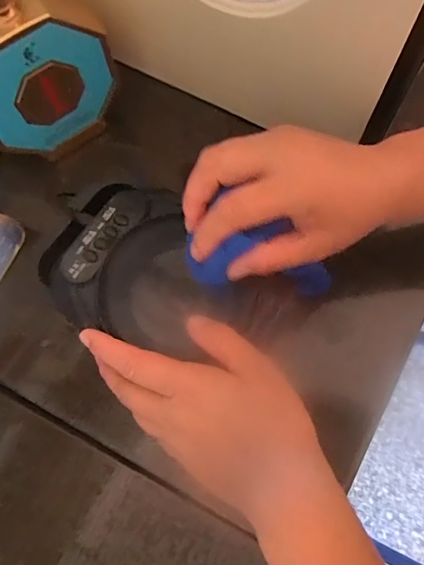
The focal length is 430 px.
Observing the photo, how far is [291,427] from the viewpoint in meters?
0.239

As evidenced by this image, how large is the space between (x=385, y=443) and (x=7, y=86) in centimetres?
72.4

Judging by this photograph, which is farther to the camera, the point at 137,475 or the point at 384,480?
the point at 384,480

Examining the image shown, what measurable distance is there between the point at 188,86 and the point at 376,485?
658 millimetres

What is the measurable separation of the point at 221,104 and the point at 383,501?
64.7 centimetres

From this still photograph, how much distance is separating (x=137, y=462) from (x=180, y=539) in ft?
0.232

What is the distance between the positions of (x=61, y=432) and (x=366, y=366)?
1.165 feet

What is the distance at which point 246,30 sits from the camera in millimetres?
355

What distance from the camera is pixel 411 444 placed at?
71.5cm

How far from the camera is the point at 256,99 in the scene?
0.423m

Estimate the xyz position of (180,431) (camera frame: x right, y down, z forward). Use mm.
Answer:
(-19, 92, 264)

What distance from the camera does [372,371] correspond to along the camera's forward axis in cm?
52.3

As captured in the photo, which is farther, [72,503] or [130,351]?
[72,503]

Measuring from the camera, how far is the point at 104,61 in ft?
1.277

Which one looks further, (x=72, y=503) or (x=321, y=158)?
(x=72, y=503)

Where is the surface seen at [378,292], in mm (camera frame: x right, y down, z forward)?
(200, 14, 515)

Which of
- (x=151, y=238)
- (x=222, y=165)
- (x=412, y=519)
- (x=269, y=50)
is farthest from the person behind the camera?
(x=412, y=519)

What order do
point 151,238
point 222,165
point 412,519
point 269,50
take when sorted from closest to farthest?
point 222,165, point 151,238, point 269,50, point 412,519

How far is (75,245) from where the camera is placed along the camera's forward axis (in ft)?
1.084

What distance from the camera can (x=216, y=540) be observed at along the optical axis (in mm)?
347

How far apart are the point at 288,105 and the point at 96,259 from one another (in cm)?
23.1

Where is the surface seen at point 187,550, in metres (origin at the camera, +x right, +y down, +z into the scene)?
(-0.020, 0.221, 0.346)

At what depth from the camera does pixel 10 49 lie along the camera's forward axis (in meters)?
0.329
